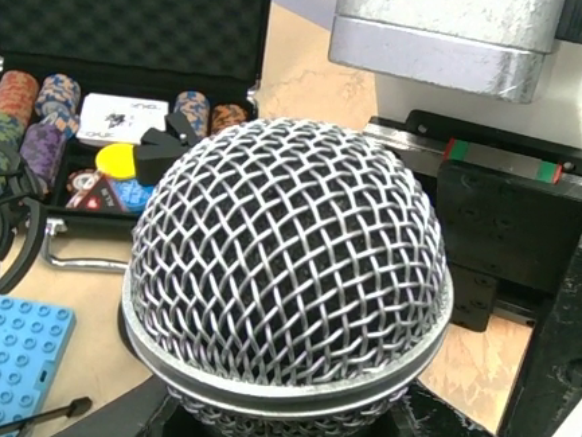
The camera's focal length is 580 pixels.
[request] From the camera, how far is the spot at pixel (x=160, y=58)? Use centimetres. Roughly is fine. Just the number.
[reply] 69
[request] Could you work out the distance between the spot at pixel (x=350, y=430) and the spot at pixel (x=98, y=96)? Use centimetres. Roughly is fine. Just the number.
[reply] 65
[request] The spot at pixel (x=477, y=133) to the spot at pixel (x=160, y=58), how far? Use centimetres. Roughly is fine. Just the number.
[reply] 59
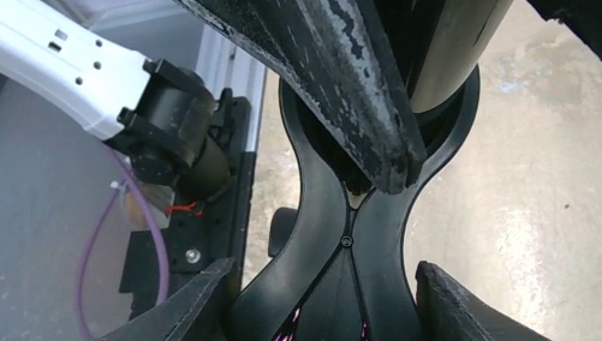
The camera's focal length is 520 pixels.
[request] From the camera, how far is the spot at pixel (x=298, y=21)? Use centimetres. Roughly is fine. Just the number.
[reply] 7
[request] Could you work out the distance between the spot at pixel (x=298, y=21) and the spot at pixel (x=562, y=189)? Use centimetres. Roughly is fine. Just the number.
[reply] 42
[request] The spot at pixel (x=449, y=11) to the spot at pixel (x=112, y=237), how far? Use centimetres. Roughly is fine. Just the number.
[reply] 53
